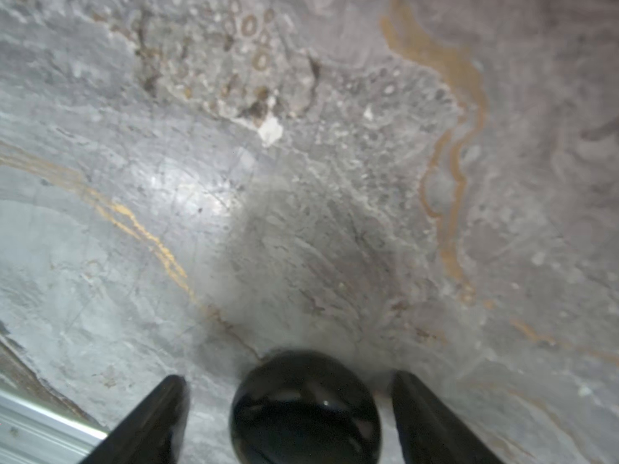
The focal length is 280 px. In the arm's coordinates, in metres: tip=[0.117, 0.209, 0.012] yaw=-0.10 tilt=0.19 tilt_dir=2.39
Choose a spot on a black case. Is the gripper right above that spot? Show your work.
Black case: at (305, 417)
Spot straight below the gripper: (294, 389)
Gap right in the image ≈ 0.005 m
Gap up in the image ≈ 0.000 m
Image right, in the arm's axes = (cos(yaw), sin(yaw)) = (cos(-0.10), sin(-0.10)) = (0.995, -0.100)
Image up, in the arm's axes = (-sin(yaw), cos(yaw)) = (0.100, 0.995)
Move = gap right × image right + gap up × image up = 0.005 × (0.995, -0.100) + 0.000 × (0.100, 0.995) = (0.005, -0.001) m
Target = tip + move = (0.117, 0.209) + (0.005, -0.001) = (0.122, 0.208) m
Length of the move = √(0.005² + (-0.001)²) = 0.005 m
Lined up (within 0.02 m)? 0.005 < 0.02, so yes
